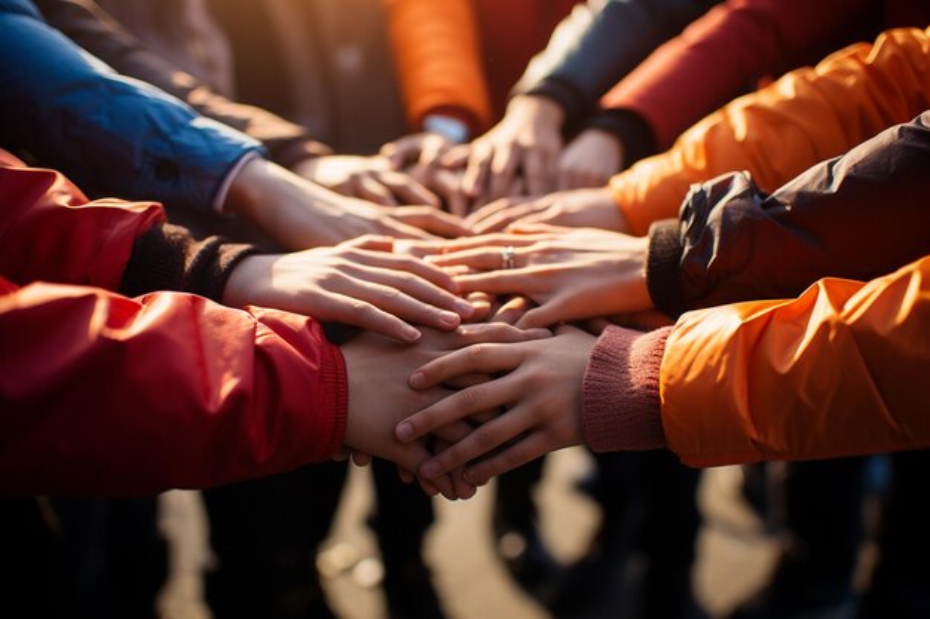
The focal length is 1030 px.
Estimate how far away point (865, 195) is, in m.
0.691
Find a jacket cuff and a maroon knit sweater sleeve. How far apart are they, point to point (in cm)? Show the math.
Jacket cuff: at (181, 263), depth: about 75.4 cm
Maroon knit sweater sleeve: at (624, 391), depth: about 71.3 cm
Offset in the image plane: about 33.0 cm
Depth offset = 75.4 - 71.3 = 4.1 cm
Total distance = sqrt(offset in the image plane^2 + depth offset^2) = sqrt(33.0^2 + 4.1^2) = 33.3 cm
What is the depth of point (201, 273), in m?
0.760
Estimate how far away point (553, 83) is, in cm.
98.7
